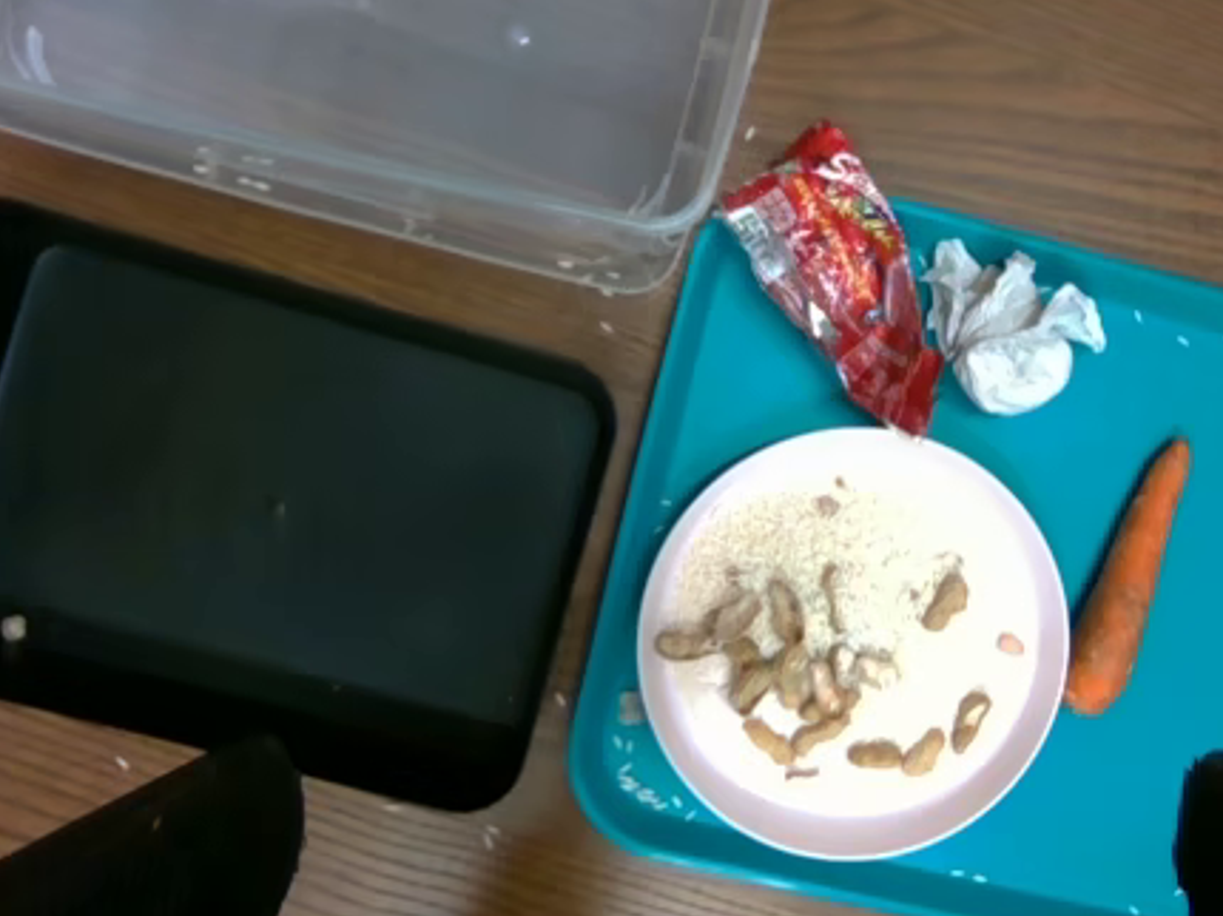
Question: Seen by the camera, which item is not farther right, the tissue or the red wrapper?
Answer: The red wrapper.

Question: In the camera view, does sliding the carrot toward the red wrapper mean moving it right or left?
Answer: Left.

Question: Viewed upside down, would the red wrapper look higher in the photo than the carrot?
Answer: No.

